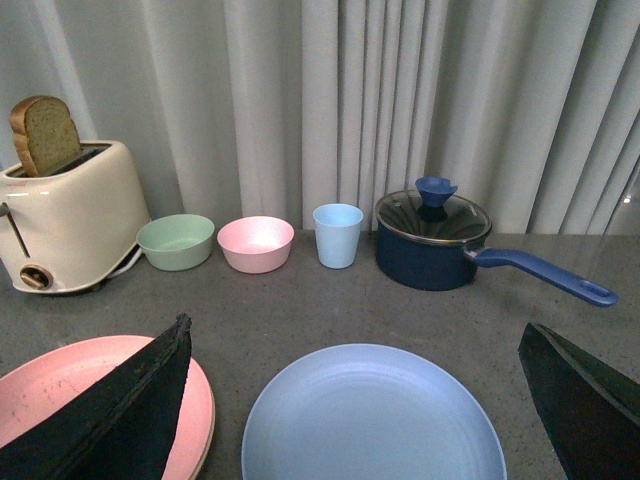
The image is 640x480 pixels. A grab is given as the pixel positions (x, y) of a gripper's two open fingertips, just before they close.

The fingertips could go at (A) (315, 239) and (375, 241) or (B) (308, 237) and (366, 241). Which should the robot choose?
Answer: B

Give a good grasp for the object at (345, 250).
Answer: [[308, 240], [365, 243]]

